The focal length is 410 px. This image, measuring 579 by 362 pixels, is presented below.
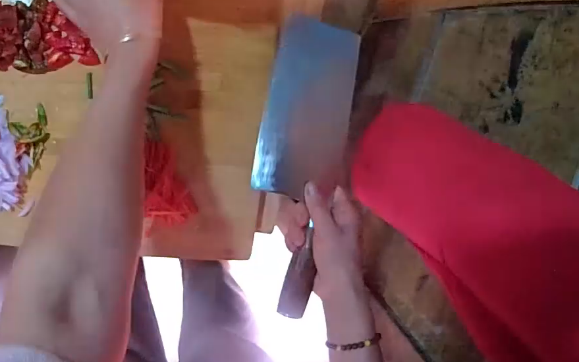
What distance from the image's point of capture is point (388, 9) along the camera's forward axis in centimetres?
71.9

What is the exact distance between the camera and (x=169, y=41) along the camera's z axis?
1.307ft

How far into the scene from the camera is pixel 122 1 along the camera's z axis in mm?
307

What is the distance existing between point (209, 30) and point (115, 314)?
0.304 m

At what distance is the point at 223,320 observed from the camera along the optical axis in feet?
2.058

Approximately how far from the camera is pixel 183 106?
16.40 inches

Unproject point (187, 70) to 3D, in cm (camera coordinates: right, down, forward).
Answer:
(-10.4, -11.8, 40.9)

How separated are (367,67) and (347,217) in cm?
43.9

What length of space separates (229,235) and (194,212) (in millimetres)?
50

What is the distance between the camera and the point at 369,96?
2.399 feet

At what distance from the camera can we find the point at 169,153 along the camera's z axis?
1.371ft

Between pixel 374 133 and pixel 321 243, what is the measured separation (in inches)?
5.17

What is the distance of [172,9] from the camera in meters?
0.390

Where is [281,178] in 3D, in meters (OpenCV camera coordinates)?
(-0.008, -0.003, 0.399)

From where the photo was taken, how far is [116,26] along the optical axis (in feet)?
1.018

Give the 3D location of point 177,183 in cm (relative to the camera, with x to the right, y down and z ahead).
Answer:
(-12.1, 0.3, 43.0)
